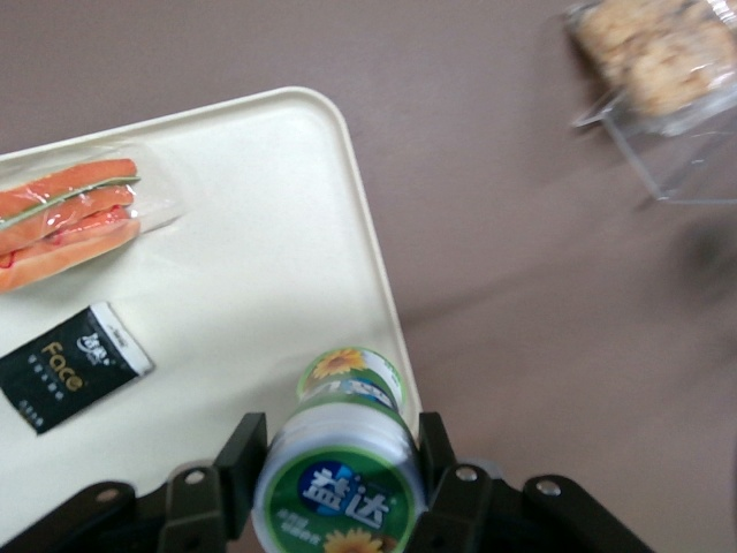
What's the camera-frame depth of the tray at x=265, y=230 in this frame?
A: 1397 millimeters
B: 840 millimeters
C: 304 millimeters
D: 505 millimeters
C
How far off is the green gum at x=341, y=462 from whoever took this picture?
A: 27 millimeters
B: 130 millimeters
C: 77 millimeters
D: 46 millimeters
B
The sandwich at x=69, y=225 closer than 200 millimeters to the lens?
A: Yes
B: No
B
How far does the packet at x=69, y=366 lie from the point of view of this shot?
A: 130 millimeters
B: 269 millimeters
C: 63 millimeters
B
